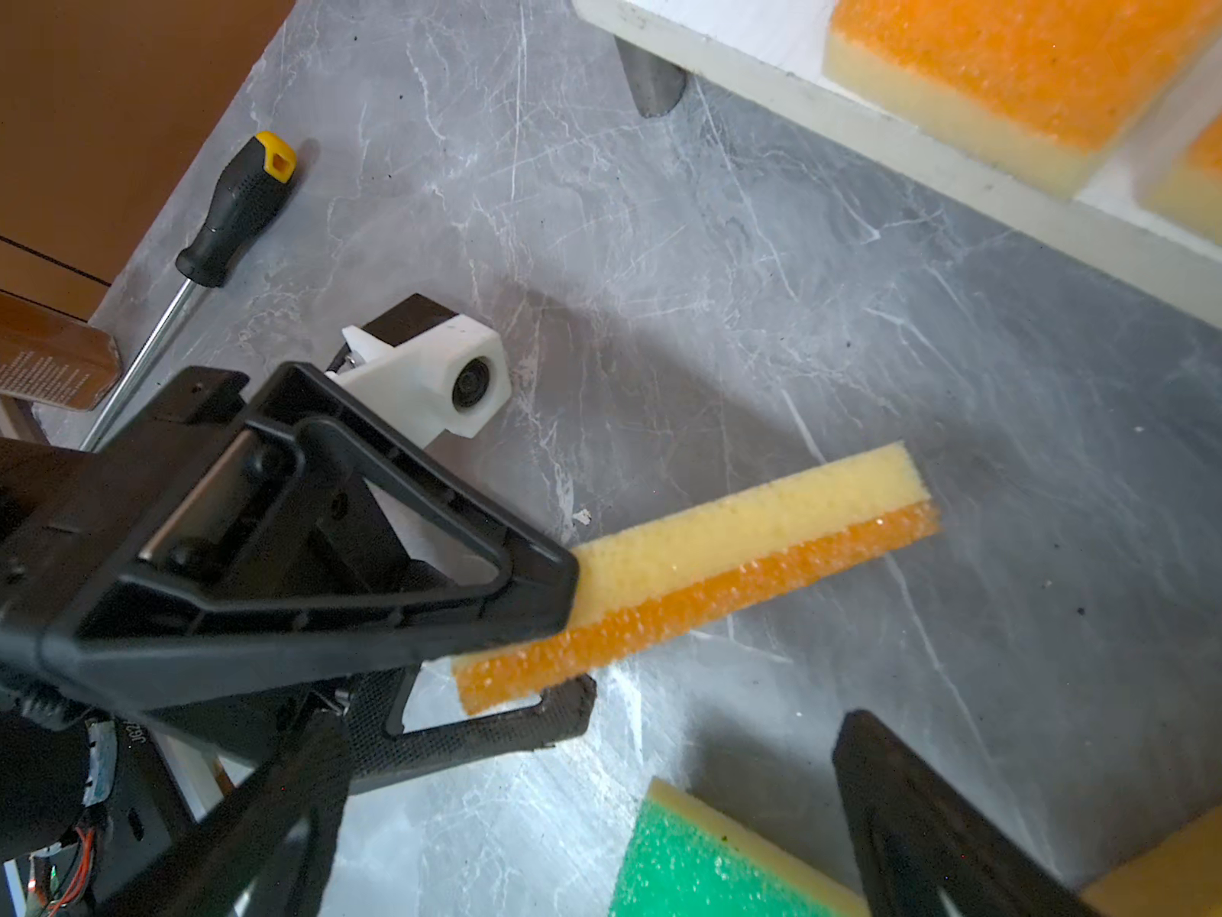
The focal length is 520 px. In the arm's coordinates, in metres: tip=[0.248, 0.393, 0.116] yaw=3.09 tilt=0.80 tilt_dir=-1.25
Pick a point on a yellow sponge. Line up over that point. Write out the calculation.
Yellow sponge: pixel (670, 575)
Where the gripper would land: (692, 666)
Gap right in the picture ≈ 0.013 m (as if seen from straight overhead; perspective puts the point's pixel left of the landing spot)
Gap up in the picture ≈ 0.028 m
Picture right, in the arm's axes = (cos(yaw), sin(yaw)) = (cos(3.09), sin(3.09)) = (-0.999, 0.052)
Picture up, in the arm's axes = (-sin(yaw), cos(yaw)) = (-0.052, -0.999)
Move = gap right × picture right + gap up × picture up = 0.013 × (-0.999, 0.052) + 0.028 × (-0.052, -0.999) = (-0.014, -0.027) m
New position = tip + move = (0.248, 0.393) + (-0.014, -0.027) = (0.234, 0.366) m
Distance to move = √((-0.014)² + (-0.027)²) = 0.030 m
Lined up already (within 0.02 m)? 0.030 ≥ 0.02, so no
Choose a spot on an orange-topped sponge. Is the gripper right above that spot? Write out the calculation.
Orange-topped sponge: pixel (1026, 81)
Where the gripper would land: (692, 666)
Gap right in the picture ≈ 0.094 m
Gap up in the picture ≈ 0.123 m
Picture right, in the arm's axes = (cos(yaw), sin(yaw)) = (cos(3.09), sin(3.09)) = (-0.999, 0.052)
Picture up, in the arm's axes = (-sin(yaw), cos(yaw)) = (-0.052, -0.999)
Move = gap right × picture right + gap up × picture up = 0.094 × (-0.999, 0.052) + 0.123 × (-0.052, -0.999) = (-0.100, -0.118) m
New position = tip + move = (0.248, 0.393) + (-0.100, -0.118) = (0.148, 0.275) m
Distance to move = √((-0.100)² + (-0.118)²) = 0.155 m
Lined up (within 0.02 m)? 0.155 ≥ 0.02, so no
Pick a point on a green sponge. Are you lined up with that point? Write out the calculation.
Green sponge: pixel (700, 867)
Where the gripper would land: (692, 666)
Gap right in the picture ≈ 0.007 m
Gap up in the picture ≈ -0.041 m
Picture right, in the arm's axes = (cos(yaw), sin(yaw)) = (cos(3.09), sin(3.09)) = (-0.999, 0.052)
Picture up, in the arm's axes = (-sin(yaw), cos(yaw)) = (-0.052, -0.999)
Move = gap right × picture right + gap up × picture up = 0.007 × (-0.999, 0.052) + (-0.041) × (-0.052, -0.999) = (-0.005, 0.041) m
New position = tip + move = (0.248, 0.393) + (-0.005, 0.041) = (0.243, 0.434) m
Distance to move = √((-0.005)² + 0.041²) = 0.041 m
Lined up (within 0.02 m)? 0.041 ≥ 0.02, so no
